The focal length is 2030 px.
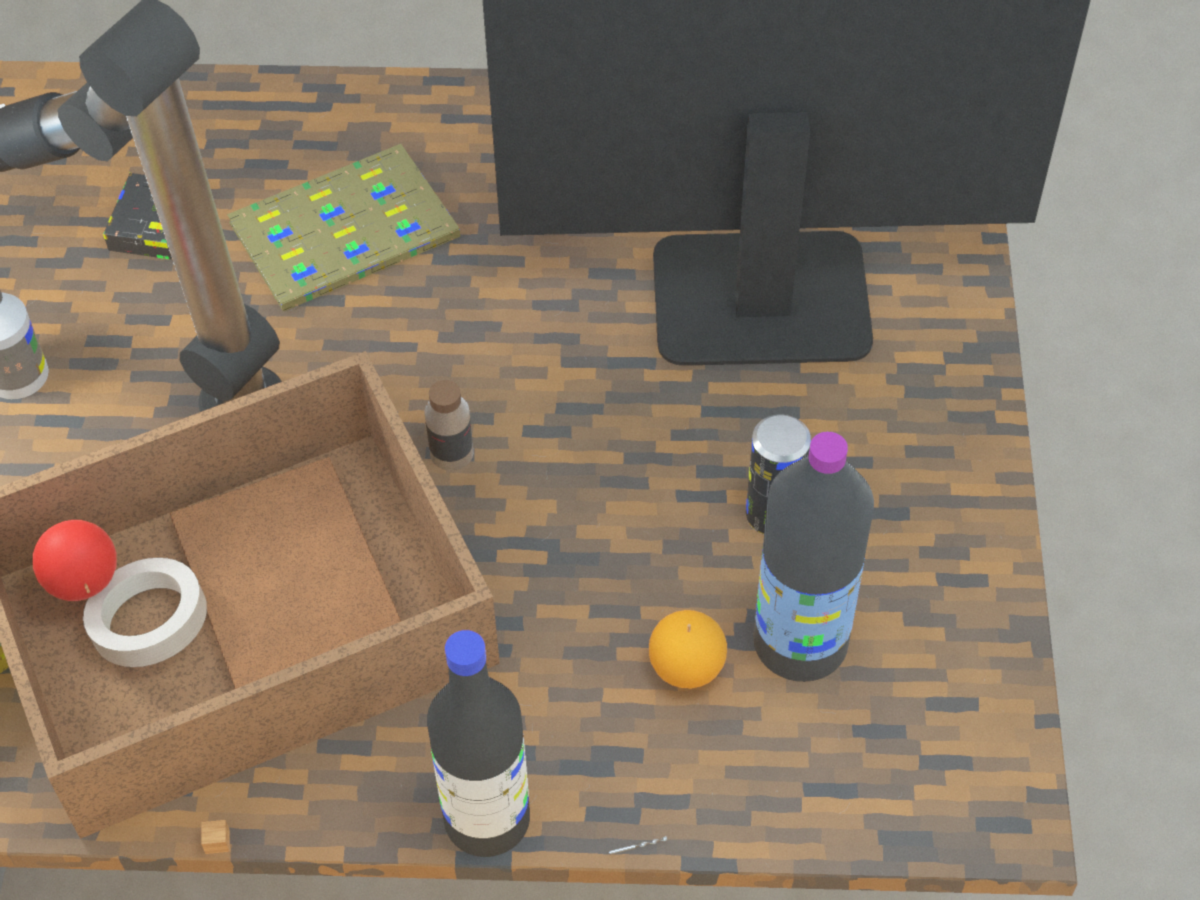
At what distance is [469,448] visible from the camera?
1.979 m

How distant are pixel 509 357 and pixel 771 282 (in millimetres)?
276

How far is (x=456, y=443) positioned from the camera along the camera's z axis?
1954 millimetres

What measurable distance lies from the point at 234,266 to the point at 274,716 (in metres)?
0.581

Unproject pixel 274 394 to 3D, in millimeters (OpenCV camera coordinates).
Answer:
(-304, -52, 1895)

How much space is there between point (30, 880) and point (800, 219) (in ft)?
4.871

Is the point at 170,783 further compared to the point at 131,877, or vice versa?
the point at 131,877

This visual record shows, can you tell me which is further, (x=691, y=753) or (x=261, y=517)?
(x=261, y=517)

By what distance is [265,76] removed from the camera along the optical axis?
2.301m

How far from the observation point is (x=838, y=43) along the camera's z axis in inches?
71.18

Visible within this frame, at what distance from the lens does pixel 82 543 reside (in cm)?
182.4

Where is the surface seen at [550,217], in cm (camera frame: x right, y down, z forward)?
(-4.9, -22.8, 199.0)

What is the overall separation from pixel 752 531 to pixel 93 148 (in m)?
0.714

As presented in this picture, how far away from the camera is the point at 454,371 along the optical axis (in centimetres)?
205.9

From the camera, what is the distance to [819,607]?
5.718 feet

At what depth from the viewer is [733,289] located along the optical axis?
2.104m

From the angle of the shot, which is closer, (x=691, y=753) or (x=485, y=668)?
(x=485, y=668)
